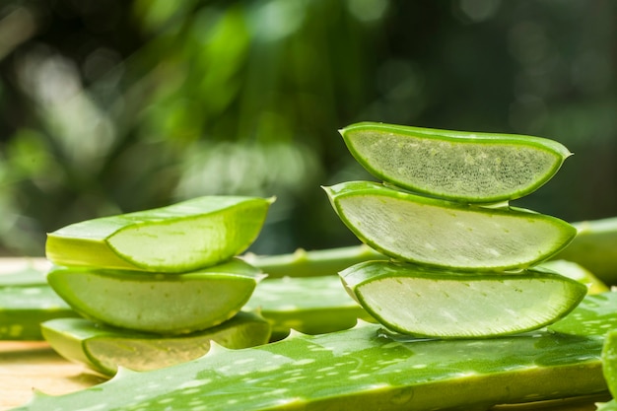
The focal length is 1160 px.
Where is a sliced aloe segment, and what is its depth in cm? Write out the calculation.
Pixel: (446, 229)
Opposite edges: (334, 209), (563, 246)
Span in the image = √((563 − 334)² + (246 − 209)²) = 232 px
Real span ≈ 6.0 cm
Distance = focal length × real span ÷ span in the image = 1160 × 6.0 ÷ 232 = 30.0 cm
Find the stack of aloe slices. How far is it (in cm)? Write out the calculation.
Pixel: (454, 231)
Opposite edges: (342, 134), (563, 315)
Span in the image = √((563 − 342)² + (315 − 134)²) = 286 px
Real span ≈ 7.4 cm
Distance = focal length × real span ÷ span in the image = 1160 × 7.4 ÷ 286 = 30.0 cm
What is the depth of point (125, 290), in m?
0.34
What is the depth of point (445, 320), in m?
0.30
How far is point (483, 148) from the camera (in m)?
0.29
